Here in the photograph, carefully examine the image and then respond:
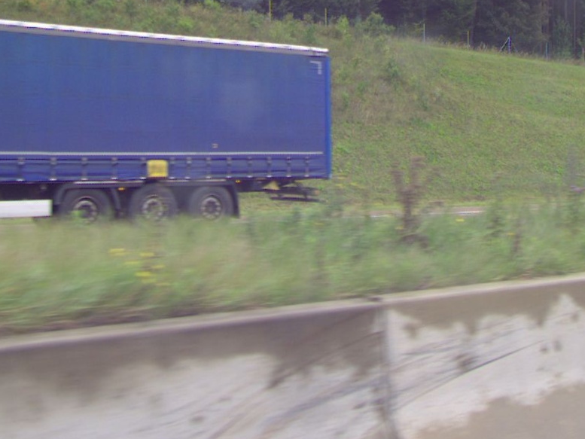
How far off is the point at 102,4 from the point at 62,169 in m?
32.3

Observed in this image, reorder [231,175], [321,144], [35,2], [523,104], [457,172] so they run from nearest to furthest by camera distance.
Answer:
[231,175] < [321,144] < [457,172] < [35,2] < [523,104]

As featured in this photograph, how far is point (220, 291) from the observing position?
10.3 feet

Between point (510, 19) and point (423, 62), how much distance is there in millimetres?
21616

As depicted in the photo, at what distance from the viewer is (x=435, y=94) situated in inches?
1806

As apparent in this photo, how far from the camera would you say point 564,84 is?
57857 mm

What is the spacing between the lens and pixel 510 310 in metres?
3.80

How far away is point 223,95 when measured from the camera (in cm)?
1572

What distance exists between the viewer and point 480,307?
3661mm

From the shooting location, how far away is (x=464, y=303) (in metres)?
3.62

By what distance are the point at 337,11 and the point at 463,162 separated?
28.2 meters

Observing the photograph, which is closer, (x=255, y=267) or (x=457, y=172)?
(x=255, y=267)

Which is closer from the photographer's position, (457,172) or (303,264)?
(303,264)

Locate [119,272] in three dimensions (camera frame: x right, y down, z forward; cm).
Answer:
(-68, 20, 290)

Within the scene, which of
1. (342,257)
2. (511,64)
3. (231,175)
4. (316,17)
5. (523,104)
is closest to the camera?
(342,257)

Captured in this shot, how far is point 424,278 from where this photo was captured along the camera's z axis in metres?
3.73

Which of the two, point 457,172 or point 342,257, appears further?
point 457,172

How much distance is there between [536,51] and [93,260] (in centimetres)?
7146

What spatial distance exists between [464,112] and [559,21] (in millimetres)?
40360

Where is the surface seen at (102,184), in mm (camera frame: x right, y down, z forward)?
(-3816, -681, 14750)

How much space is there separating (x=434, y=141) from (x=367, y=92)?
21.8 meters

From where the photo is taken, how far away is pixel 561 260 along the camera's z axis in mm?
4215

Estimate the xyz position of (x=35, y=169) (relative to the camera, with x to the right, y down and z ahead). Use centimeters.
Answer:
(-482, -90, 1367)
